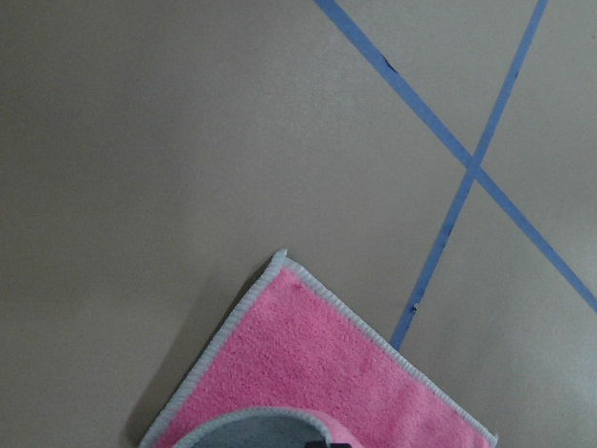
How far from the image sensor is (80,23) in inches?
6.98

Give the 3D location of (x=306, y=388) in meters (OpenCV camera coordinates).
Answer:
(0.004, 0.087, 0.235)

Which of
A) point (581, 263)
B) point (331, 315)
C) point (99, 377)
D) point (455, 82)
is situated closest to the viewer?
point (99, 377)

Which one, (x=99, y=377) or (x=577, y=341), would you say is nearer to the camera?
(x=99, y=377)

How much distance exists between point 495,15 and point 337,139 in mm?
167

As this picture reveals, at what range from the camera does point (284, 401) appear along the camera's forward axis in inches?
9.00

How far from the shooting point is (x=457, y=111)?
0.972ft

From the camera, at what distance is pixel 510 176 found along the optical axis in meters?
0.331

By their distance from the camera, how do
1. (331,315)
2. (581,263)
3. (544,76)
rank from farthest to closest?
(581,263) → (544,76) → (331,315)

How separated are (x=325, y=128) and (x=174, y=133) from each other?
8.2cm

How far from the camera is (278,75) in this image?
22.5cm

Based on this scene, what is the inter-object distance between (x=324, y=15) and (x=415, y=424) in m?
0.248

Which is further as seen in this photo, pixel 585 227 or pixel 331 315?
pixel 585 227

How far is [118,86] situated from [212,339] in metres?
0.120

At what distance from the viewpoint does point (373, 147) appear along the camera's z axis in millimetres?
259

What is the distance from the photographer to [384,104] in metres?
0.262

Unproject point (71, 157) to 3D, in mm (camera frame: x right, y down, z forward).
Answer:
(-91, -26, 178)

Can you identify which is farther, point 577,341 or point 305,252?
point 577,341

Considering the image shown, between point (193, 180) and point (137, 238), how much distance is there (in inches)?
1.41

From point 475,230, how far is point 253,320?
18.0 centimetres

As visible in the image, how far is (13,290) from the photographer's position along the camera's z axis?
170 mm

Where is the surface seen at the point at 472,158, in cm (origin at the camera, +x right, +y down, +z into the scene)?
(12.0, -4.5, 30.7)

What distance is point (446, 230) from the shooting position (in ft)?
0.971
